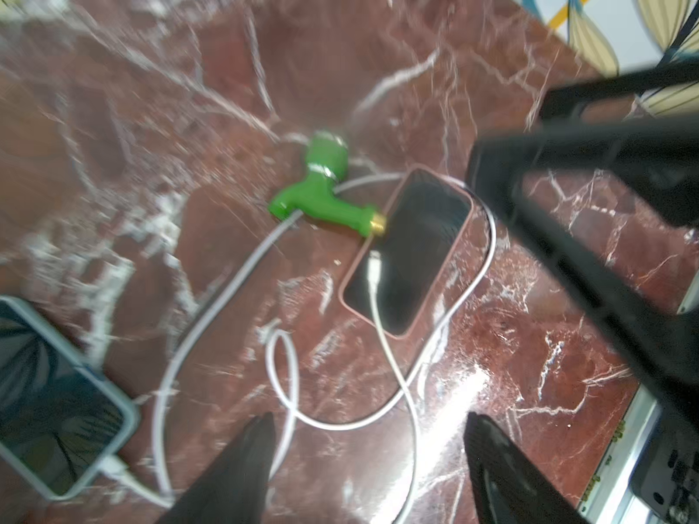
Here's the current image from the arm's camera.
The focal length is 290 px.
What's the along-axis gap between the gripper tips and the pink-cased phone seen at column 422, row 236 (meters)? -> About 0.200 meters.
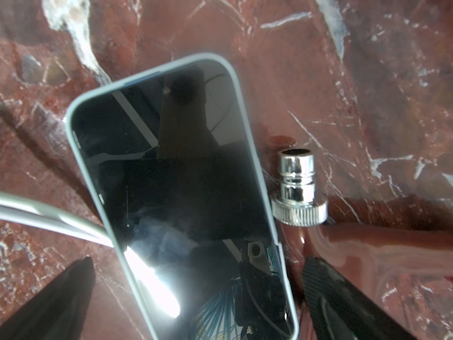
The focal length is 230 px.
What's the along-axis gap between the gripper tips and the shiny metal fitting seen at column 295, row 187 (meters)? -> About 0.017 meters.
